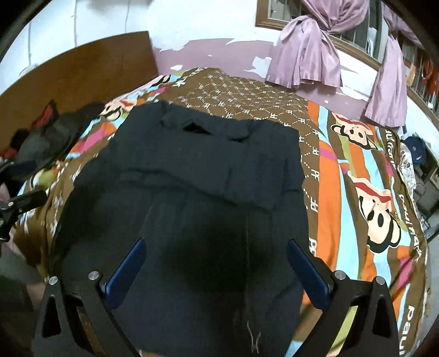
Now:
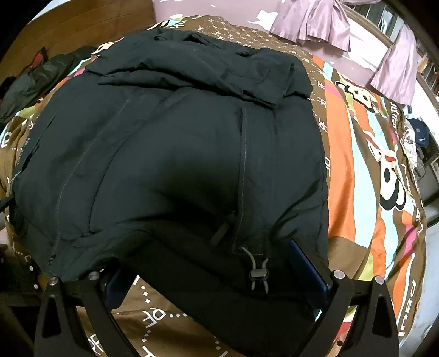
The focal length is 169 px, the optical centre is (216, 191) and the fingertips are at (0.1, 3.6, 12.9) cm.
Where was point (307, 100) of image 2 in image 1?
[299, 193]
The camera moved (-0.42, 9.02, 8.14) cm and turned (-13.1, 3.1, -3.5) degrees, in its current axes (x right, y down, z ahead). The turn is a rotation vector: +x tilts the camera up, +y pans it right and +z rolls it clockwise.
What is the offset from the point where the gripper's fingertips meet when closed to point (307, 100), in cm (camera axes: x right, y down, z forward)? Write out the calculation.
Same point in image 1: (299, 193)
Lens distortion: too large to triangulate
Estimated depth ~ 21.1 cm
Right of the camera ~ 14.6 cm
Down from the camera ~ -14.5 cm
From the fingertips = (right, down, depth) - fingertips = (14.6, -14.5, 21.1) - (0.1, 3.6, 12.9) = (14.5, -18.1, 8.2) cm
Between the fingers? no
